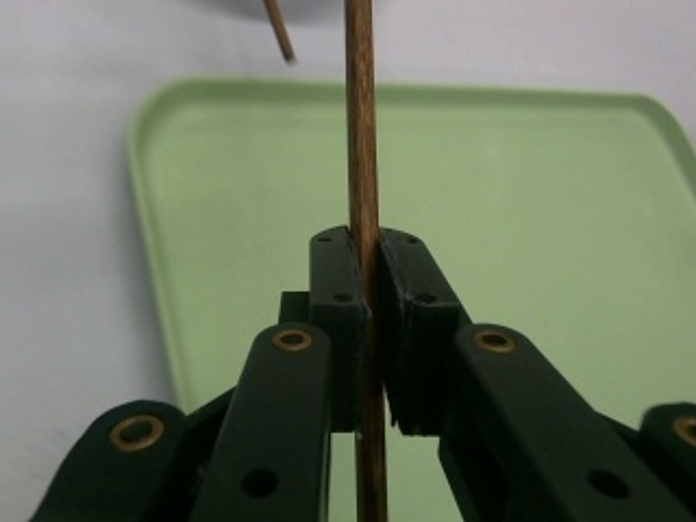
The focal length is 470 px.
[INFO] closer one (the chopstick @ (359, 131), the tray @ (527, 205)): The chopstick
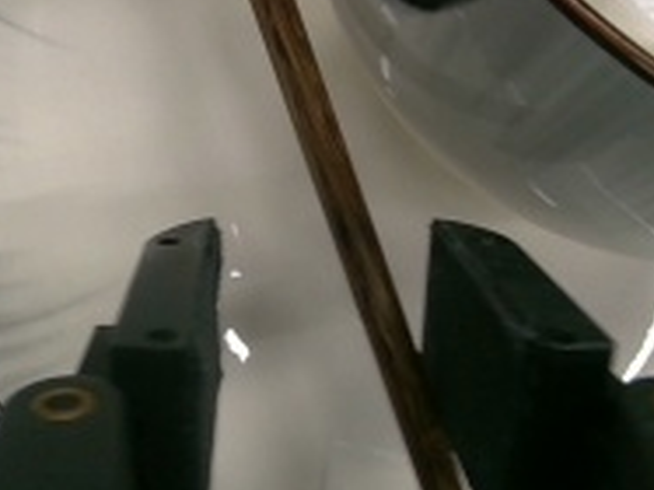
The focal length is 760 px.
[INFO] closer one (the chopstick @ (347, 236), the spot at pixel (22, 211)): The chopstick @ (347, 236)
